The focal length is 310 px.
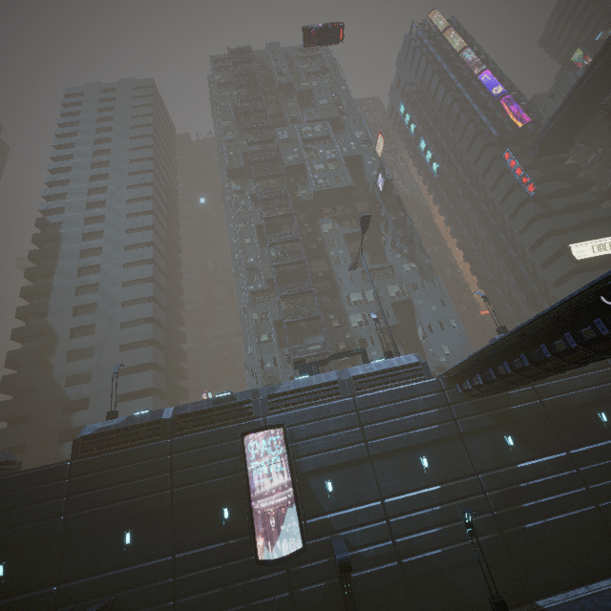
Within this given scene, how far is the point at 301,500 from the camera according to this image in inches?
698

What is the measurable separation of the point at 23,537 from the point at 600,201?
69947 millimetres

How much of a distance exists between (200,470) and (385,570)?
38.0ft

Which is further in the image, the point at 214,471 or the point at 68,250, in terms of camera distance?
the point at 68,250

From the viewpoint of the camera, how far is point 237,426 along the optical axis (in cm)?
1952

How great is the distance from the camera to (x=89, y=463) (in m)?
18.6

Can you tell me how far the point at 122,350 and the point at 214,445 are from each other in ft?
80.2

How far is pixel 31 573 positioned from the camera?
16500mm

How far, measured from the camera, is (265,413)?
2016 centimetres

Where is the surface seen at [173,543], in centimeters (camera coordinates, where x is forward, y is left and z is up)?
(1709, 740, -1333)

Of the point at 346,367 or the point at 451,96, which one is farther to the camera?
the point at 451,96

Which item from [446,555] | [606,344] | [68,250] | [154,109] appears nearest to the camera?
[606,344]

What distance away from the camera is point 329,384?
21.2 m

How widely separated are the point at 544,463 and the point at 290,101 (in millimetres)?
64615

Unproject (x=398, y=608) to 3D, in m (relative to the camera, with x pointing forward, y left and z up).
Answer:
(15.85, -4.83, -15.73)

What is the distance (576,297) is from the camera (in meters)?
10.8

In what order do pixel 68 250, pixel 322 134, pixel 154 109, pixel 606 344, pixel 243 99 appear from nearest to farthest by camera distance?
pixel 606 344, pixel 68 250, pixel 322 134, pixel 243 99, pixel 154 109

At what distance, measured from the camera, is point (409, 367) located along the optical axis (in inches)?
854

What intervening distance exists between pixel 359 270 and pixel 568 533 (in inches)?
1213

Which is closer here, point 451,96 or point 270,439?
point 270,439

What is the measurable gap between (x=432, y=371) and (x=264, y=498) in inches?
973

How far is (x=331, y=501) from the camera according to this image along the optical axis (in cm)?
1791

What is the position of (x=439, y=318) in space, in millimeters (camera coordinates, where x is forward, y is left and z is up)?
(38312, -16822, -1616)
